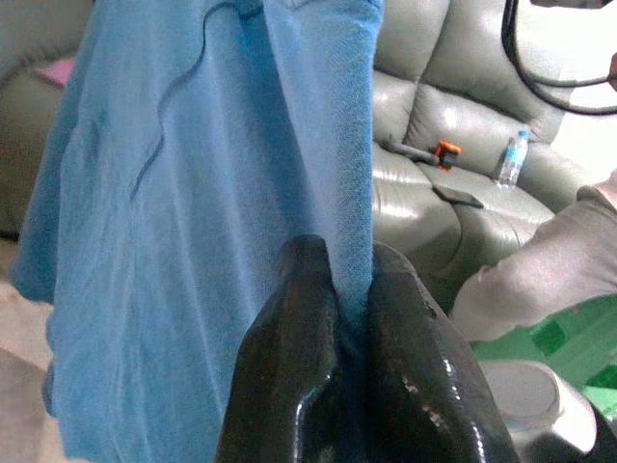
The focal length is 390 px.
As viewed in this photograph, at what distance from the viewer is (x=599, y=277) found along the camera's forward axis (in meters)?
0.792

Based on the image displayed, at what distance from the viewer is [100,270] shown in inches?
9.43

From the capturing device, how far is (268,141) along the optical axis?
11.3cm

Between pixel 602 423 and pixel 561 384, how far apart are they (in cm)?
3.8

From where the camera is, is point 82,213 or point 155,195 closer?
point 155,195

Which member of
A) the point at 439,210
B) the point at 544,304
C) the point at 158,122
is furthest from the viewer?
the point at 439,210

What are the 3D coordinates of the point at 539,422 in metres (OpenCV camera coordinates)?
(0.172, 0.146, 0.293)

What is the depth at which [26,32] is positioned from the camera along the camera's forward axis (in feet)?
2.747

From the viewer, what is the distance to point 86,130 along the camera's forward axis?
0.255m

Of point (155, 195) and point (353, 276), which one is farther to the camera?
point (155, 195)

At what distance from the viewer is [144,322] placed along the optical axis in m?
0.182

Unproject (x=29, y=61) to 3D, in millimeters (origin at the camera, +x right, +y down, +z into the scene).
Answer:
(-611, -363, 838)

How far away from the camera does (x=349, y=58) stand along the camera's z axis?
0.233 feet

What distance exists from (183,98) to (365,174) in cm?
10.9

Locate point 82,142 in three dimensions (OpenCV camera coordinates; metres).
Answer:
(-0.153, -0.058, 0.258)

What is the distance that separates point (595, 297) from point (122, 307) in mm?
948

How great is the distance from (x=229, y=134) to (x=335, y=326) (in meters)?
0.077

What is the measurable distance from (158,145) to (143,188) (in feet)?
0.110

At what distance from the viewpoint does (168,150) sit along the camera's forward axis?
0.523 feet

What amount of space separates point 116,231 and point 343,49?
197mm

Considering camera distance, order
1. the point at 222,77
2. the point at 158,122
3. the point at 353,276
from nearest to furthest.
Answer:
the point at 353,276 → the point at 222,77 → the point at 158,122

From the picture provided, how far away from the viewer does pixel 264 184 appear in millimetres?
111

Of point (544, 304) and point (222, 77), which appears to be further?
point (544, 304)
